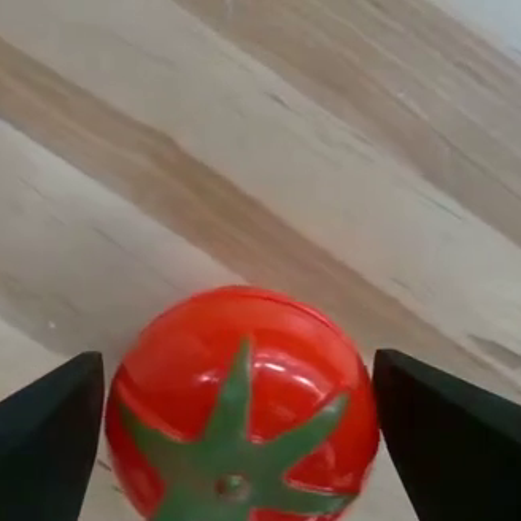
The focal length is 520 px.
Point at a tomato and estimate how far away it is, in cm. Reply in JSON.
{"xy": [243, 432], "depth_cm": 8.6}
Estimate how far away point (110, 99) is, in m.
0.123
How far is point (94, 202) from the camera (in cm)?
12.8
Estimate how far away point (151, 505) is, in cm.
9.4
